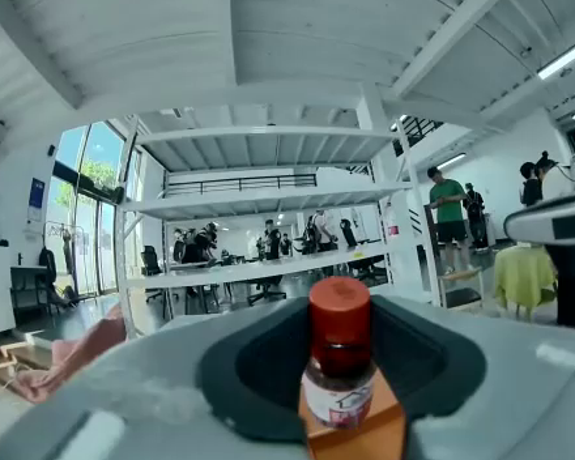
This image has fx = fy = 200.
**How do the spot at pixel (493, 178) and the spot at pixel (286, 269) compare, which is closer to the camera?**
The spot at pixel (286, 269).

**Give me the difference in range between the spot at pixel (327, 85) and the spot at pixel (150, 209), the first being farther. Report lengths in mm.**
Around 628 mm.

**depth from camera for the spot at pixel (352, 188)
Report lengths in mm.**
Around 1150 mm.

**Let me know the depth of the spot at pixel (383, 135). Report lengths in mm.**
Around 1209 mm.

**Please determine how far apart the spot at pixel (286, 269) and the spot at pixel (352, 188) are. Report lengths in mm.**
Around 619 mm.

**Compute the depth of the spot at pixel (205, 137) in camera coordinates. Report lengths in mm.**
Around 1112 mm.

